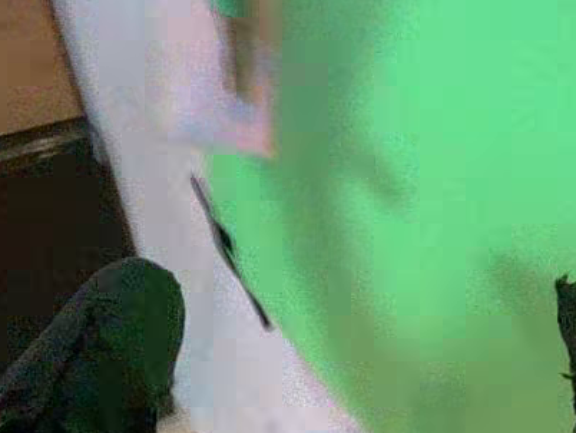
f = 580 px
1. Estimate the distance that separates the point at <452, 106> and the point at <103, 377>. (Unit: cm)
14.5
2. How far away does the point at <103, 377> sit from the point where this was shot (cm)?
7.2
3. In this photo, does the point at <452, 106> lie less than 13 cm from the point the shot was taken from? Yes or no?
No
